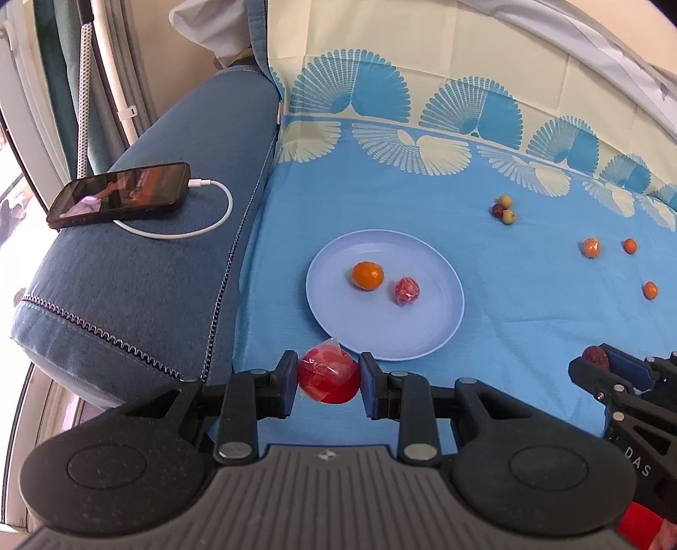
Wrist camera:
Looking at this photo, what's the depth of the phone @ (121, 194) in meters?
~0.257 meters
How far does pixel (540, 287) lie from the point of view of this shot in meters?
~0.421 meters
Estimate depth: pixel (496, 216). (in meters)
~0.516 meters
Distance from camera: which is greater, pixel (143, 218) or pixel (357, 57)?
Pixel (357, 57)
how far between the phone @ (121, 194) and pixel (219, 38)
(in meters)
~0.540 meters
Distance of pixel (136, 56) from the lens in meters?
~0.638 meters
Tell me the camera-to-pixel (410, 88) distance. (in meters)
~0.587 meters
